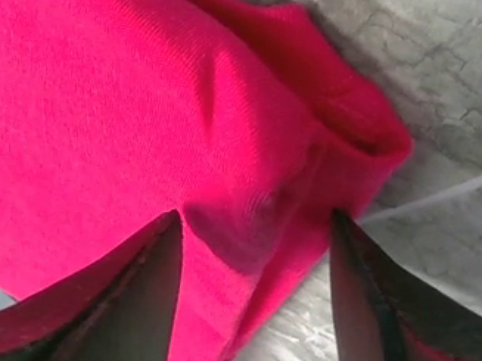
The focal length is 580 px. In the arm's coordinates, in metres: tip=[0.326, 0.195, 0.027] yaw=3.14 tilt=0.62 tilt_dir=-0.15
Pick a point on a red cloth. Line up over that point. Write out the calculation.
Red cloth: pixel (44, 95)
Going straight down, the gripper lands at: (253, 226)
Error right in the picture ≈ -0.059 m
Error up in the picture ≈ 0.023 m
Picture right, in the arm's axes = (cos(yaw), sin(yaw)) = (cos(3.14), sin(3.14)) = (-1.000, 0.002)
Picture up, in the arm's axes = (-sin(yaw), cos(yaw)) = (-0.002, -1.000)
Move = error right * picture right + error up * picture up = -0.059 * (-1.000, 0.002) + 0.023 * (-0.002, -1.000) = (0.059, -0.023) m
Goal = tip + move = (0.326, 0.195) + (0.059, -0.023) = (0.385, 0.172) m
Length of the move = sqrt(0.059^2 + (-0.023)^2) = 0.063 m
Lined up to begin with (within 0.02 m)? 0.063 >= 0.02, so no
